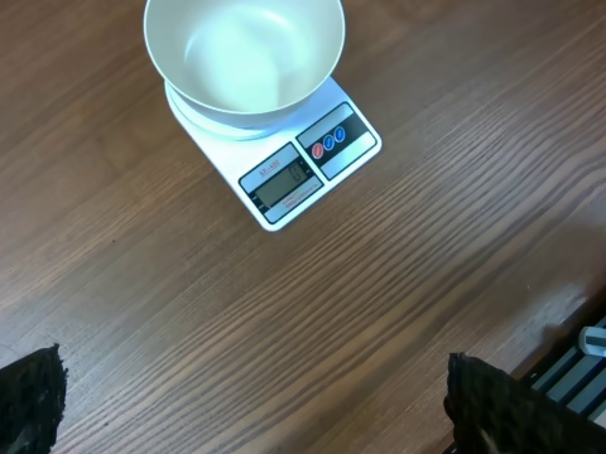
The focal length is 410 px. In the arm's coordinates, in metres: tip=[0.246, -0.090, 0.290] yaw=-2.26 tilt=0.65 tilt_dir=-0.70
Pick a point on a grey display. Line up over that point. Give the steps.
Grey display: at (282, 184)
Going straight down, the gripper lands at: (256, 322)
Error right in the image ≈ 0.023 m
Error up in the image ≈ 0.133 m
Image right, in the arm's axes = (cos(yaw), sin(yaw)) = (cos(-2.26), sin(-2.26)) = (-0.636, -0.772)
Image up, in the arm's axes = (-sin(yaw), cos(yaw)) = (0.772, -0.636)
Move = error right × image right + error up × image up = 0.023 × (-0.636, -0.772) + 0.133 × (0.772, -0.636) = (0.088, -0.102) m
New position = tip + move = (0.246, -0.090) + (0.088, -0.102) = (0.334, -0.192) m
Distance to move = √(0.088² + (-0.102)²) = 0.135 m
Lined up to begin with (within 0.02 m)? 0.135 ≥ 0.02, so no
